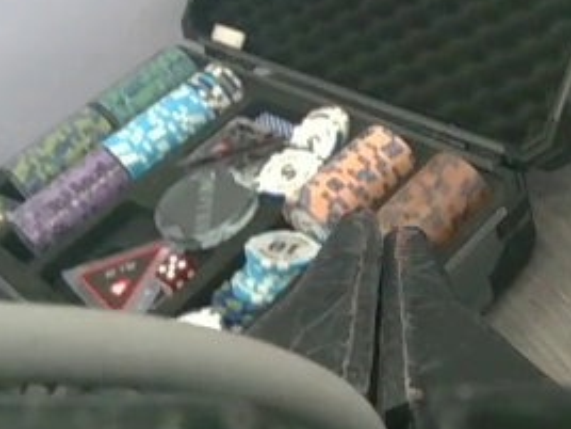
Say whether the point at column 101, row 122 is located less than 1000 mm from the camera that shot this. Answer: Yes
Is the point at column 484, row 75 less than 220 mm from the camera? Answer: No
What's the range from the camera to the point at column 565, row 188? In mm, please. Answer: Close to 522 mm.
How much distance separates the camera from the point at column 469, row 287? In mm, please. Answer: I'd estimate 453 mm.
depth check: the point at column 310, row 90 vs the point at column 235, row 302, which is farther Answer: The point at column 310, row 90 is farther.
Estimate how far the point at column 565, row 188 lies from the point at column 310, row 90 in the physical scene. In mm, please. Answer: Around 173 mm, point to point.
Is the point at column 518, row 308 at less than 300 mm from the camera? Answer: No
How long would a straight line from the point at column 235, row 302 to the point at column 484, row 75 be? In mm, please. Answer: The distance is about 188 mm.
